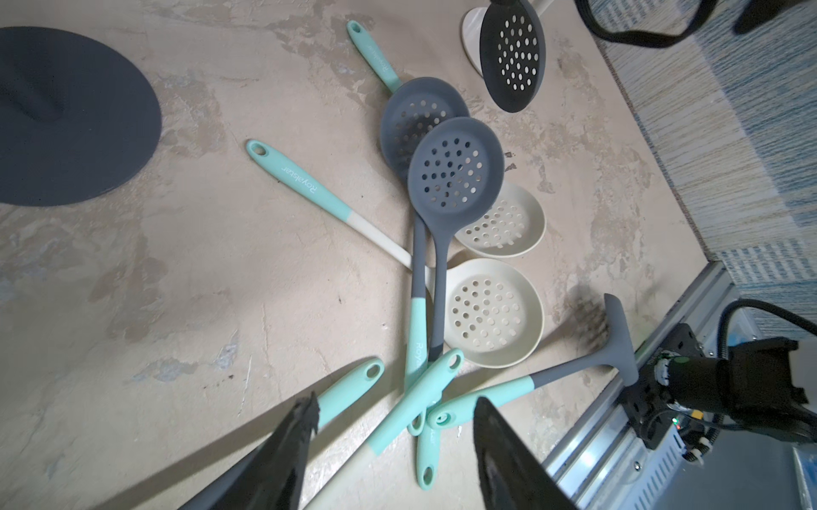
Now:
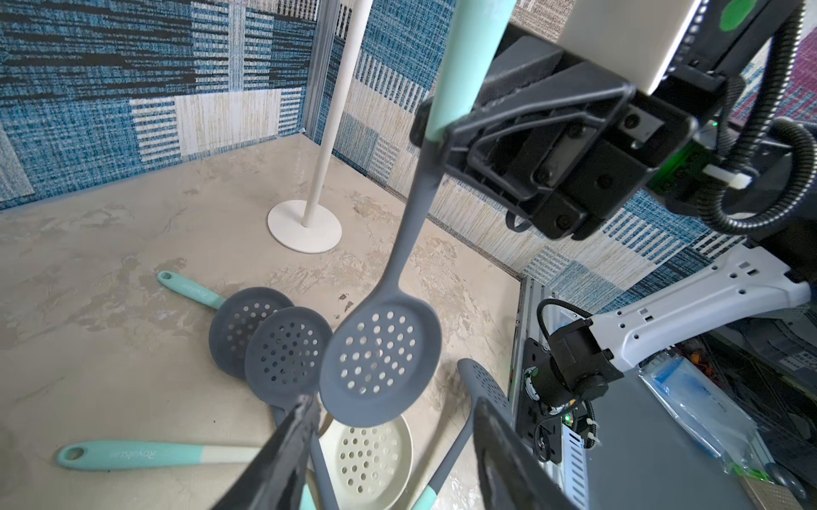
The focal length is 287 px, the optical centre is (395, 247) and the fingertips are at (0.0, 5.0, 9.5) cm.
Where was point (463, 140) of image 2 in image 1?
out of view
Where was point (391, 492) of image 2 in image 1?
[497, 357]
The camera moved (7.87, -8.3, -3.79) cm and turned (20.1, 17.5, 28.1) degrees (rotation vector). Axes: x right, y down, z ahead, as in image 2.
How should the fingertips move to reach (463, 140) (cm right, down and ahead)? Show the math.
Match in image 1: out of view, so can't triangulate
Estimated depth ≈ 10.7 cm
Right of the camera ≈ 2.5 cm
Down from the camera ≈ -3.8 cm
From the fingertips = (right, down, depth) - fingertips = (2.5, -3.8, 10.7) - (0.0, 5.0, 9.5) = (2.5, -8.8, 1.2) cm
Between the fingers? no
